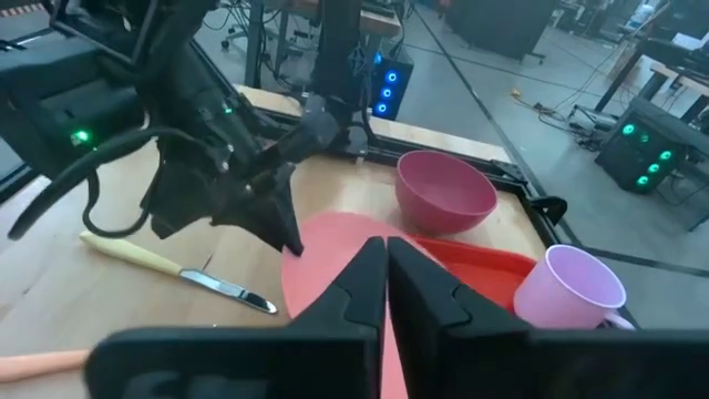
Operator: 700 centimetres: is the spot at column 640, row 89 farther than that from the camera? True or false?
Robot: False.
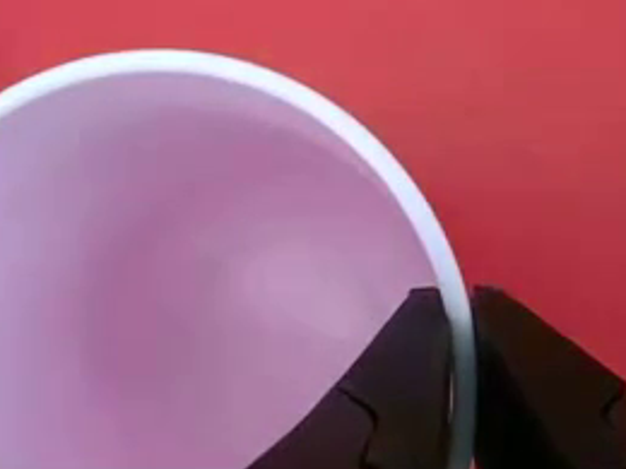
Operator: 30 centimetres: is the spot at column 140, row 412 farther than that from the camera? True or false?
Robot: False.
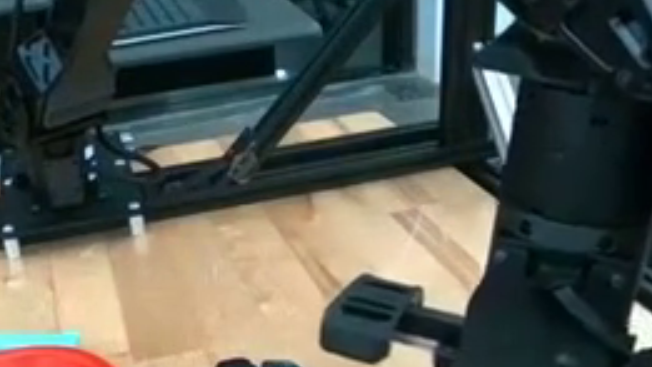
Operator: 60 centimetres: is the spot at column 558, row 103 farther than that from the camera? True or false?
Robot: False.
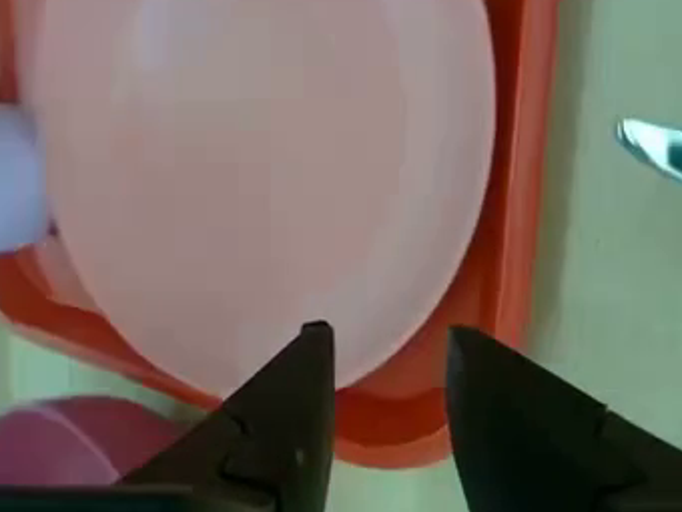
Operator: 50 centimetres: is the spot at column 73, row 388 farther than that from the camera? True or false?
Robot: False.
